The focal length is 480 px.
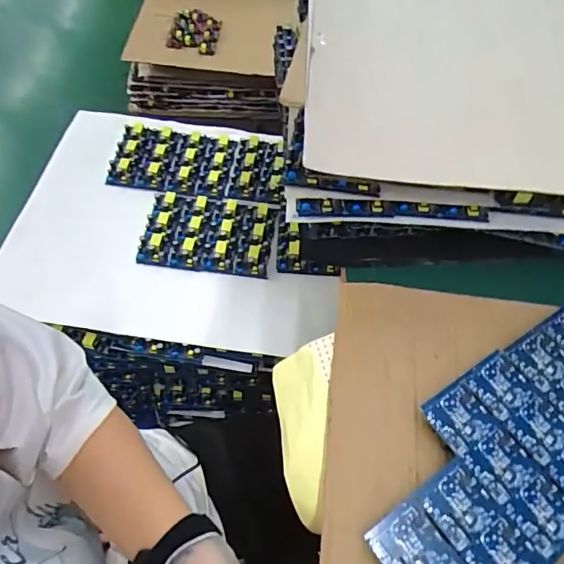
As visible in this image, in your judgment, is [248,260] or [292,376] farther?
[248,260]

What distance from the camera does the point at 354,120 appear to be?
60.3 cm

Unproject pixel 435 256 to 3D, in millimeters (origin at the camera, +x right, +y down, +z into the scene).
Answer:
(162, -27, 509)

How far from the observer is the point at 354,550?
1.145 ft

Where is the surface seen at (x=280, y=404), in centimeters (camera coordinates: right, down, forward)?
(-0.1, 11.1, 43.9)

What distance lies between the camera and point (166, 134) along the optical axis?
32.94 inches

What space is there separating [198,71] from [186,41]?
8.7cm

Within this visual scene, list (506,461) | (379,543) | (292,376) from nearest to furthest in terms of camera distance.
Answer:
(379,543) < (506,461) < (292,376)

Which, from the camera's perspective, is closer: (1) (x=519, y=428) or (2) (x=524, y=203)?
(1) (x=519, y=428)

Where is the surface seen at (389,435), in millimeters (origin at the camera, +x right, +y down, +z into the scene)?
(89, 127, 399)

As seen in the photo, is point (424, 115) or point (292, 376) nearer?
point (292, 376)

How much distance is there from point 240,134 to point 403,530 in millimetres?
694

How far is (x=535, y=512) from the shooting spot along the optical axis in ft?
1.164

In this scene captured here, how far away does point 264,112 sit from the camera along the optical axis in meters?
1.330

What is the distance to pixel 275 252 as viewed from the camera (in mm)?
716

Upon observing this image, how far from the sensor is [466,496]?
1.175ft

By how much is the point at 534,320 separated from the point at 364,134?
31.4 cm

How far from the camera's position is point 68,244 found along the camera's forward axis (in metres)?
0.740

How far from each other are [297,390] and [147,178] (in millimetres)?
493

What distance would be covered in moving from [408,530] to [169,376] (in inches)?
19.63

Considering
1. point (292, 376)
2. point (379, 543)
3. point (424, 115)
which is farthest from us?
point (424, 115)

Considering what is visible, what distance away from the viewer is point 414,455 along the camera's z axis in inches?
15.45

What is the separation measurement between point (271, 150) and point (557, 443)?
2.005 ft
